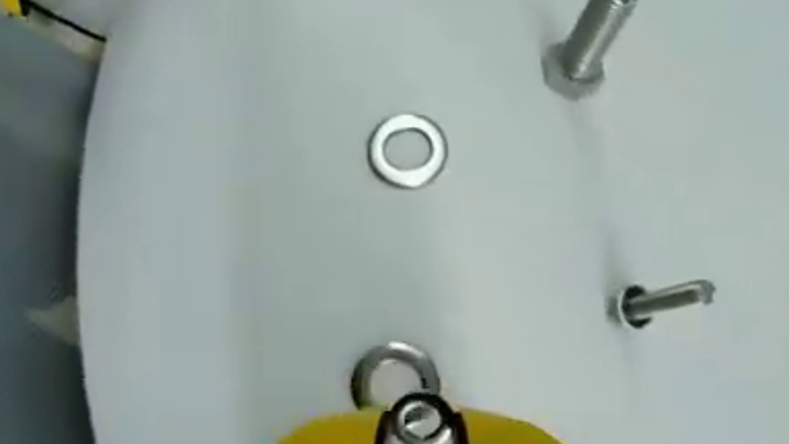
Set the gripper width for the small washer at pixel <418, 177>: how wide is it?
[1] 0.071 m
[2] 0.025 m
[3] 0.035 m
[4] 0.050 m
3
